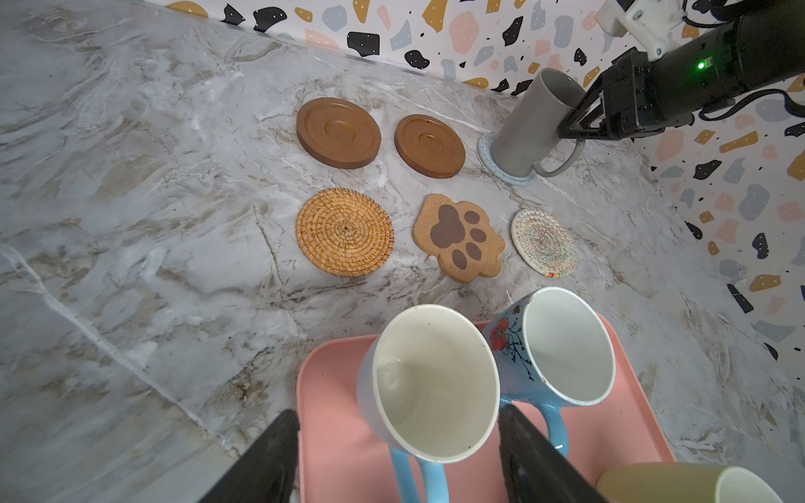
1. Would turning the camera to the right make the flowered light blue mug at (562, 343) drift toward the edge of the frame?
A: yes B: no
B
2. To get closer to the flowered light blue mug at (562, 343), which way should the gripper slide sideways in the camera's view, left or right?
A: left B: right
B
